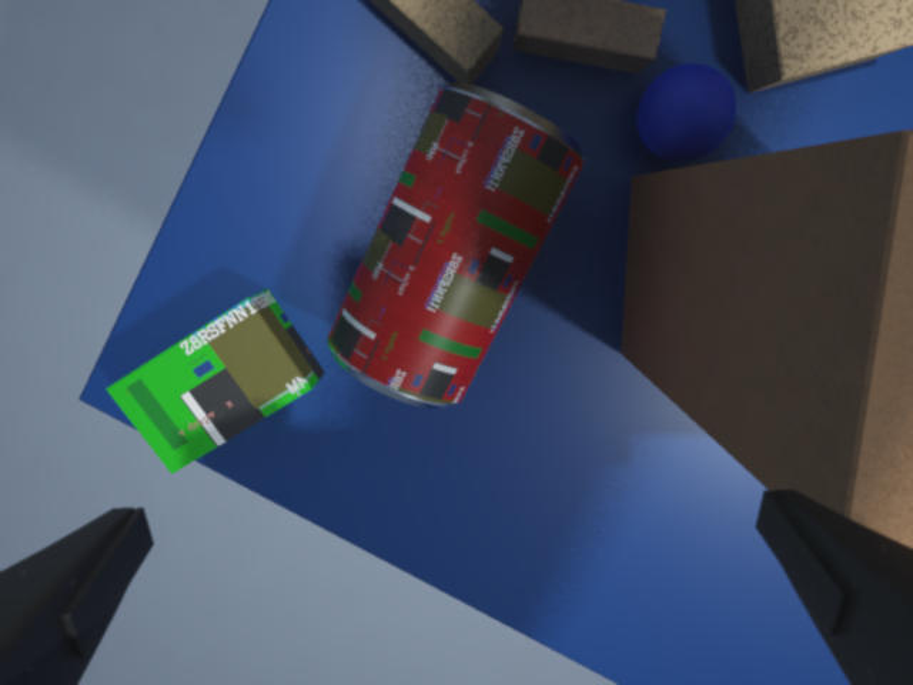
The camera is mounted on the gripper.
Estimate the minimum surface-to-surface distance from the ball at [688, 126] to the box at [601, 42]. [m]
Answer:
0.006 m
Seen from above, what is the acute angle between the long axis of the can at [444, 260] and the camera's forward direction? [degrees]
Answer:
25°
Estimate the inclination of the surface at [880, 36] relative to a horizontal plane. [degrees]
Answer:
0°
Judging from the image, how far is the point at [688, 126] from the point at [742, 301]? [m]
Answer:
0.105 m
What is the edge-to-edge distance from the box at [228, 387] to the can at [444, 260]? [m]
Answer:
0.021 m
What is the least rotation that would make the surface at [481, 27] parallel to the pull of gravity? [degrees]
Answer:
90°
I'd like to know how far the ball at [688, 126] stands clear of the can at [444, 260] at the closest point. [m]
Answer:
0.031 m
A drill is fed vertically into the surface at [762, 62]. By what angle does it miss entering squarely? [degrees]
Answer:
90°
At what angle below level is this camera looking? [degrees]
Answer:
77°
